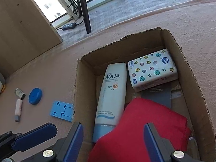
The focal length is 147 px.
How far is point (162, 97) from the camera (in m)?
0.22
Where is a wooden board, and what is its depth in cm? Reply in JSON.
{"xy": [1, 18], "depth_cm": 36.1}
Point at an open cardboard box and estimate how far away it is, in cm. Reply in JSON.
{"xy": [193, 91], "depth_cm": 16.5}
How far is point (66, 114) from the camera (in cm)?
29.1
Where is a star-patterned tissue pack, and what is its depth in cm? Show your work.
Pixel: (152, 70)
Endpoints: (129, 77), (174, 62)
Apparent size = √((174 − 129)² + (77 − 62)²) = 47 px
Actual size ≈ 7.4 cm
Depth = focal length × actual size ÷ apparent size = 147 × 7.4 ÷ 47 = 23.1 cm
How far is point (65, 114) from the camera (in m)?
0.29
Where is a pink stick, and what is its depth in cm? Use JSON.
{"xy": [18, 110], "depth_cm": 37.1}
